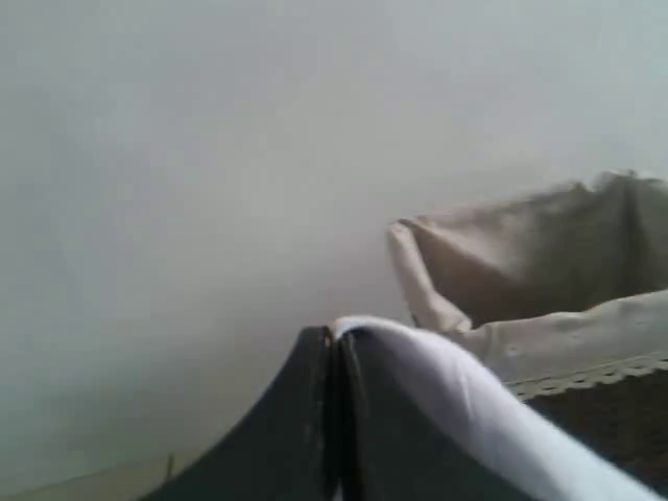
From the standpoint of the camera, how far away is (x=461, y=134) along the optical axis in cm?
65.3

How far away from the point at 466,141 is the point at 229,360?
0.48m

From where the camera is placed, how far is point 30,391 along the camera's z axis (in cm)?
76.8

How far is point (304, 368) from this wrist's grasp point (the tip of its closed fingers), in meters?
0.03

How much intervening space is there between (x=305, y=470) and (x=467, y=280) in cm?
56.2

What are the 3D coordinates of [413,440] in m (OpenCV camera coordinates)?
(0.011, 0.030, 0.072)

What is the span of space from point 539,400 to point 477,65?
0.39 metres

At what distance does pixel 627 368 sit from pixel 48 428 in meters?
0.81

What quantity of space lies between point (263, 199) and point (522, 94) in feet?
1.15

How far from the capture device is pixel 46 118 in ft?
1.94

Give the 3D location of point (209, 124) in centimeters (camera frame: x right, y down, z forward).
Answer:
(-14.7, -12.2, 61.5)

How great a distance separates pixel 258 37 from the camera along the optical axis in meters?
0.57

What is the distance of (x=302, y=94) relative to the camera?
610mm

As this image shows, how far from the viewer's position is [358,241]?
28.17 inches

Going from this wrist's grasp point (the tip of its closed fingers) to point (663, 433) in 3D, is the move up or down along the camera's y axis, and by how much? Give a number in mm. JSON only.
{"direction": "down", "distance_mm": 140}

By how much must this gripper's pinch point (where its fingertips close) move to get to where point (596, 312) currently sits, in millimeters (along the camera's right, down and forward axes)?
(192, 31, 261)

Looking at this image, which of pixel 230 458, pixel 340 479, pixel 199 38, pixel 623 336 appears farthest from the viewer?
pixel 199 38

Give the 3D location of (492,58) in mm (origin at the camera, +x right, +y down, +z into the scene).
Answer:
(190, -200, 614)

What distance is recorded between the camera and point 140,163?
2.058 feet

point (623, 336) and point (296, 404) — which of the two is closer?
point (296, 404)

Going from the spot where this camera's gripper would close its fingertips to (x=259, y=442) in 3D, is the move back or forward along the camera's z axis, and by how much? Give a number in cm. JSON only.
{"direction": "back", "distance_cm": 4.8}

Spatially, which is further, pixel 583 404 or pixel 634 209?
pixel 634 209

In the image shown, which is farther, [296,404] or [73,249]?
[73,249]

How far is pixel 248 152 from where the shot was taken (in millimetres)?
637

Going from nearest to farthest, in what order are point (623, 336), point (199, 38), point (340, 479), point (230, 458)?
point (230, 458) < point (340, 479) < point (623, 336) < point (199, 38)

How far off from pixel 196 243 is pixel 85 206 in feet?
0.47

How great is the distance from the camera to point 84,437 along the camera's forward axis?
2.697 feet
